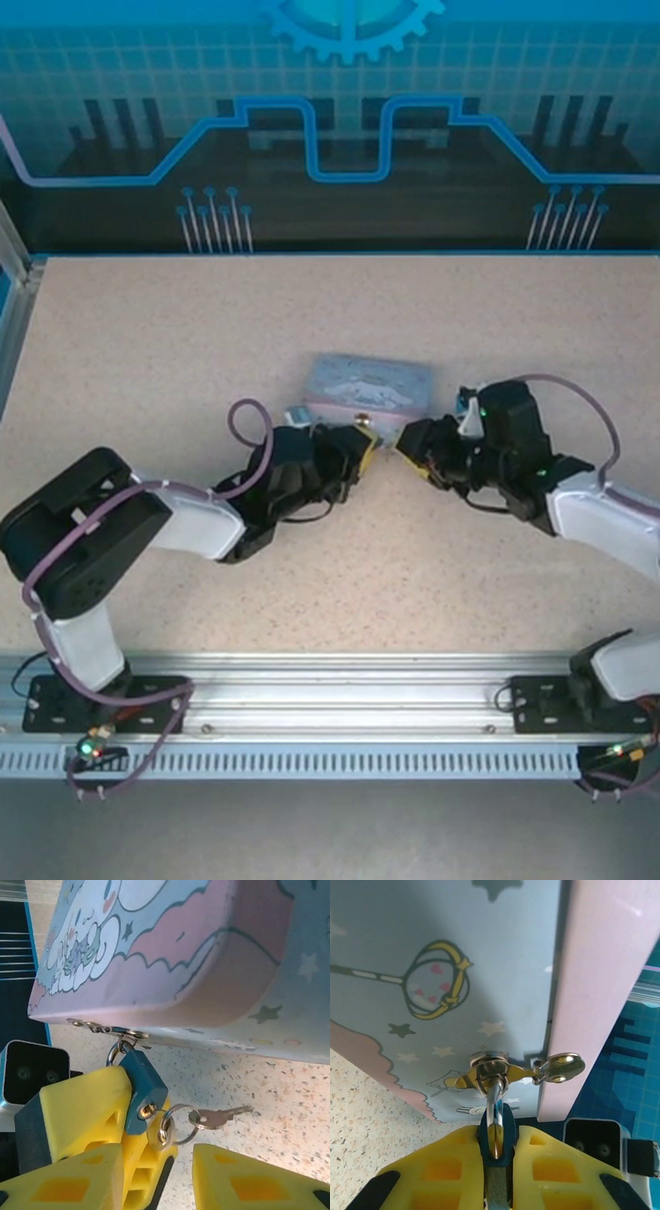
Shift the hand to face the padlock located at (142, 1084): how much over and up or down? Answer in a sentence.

Aiming the tool tip at the padlock located at (142, 1084) without moving forward requires 0.5 cm to the left and 0.8 cm up.

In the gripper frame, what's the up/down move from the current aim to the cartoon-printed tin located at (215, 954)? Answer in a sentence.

The vertical component of the cartoon-printed tin located at (215, 954)'s offset from the gripper axis, in the wrist image, is 6.3 cm up.

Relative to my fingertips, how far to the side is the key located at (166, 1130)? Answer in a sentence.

In the left-right direction, the key located at (166, 1130) is displaced from the claw by 0.4 cm to the right.

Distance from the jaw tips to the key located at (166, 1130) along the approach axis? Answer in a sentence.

The remaining forward travel before the fingers are even with the key located at (166, 1130) is 2.8 cm.

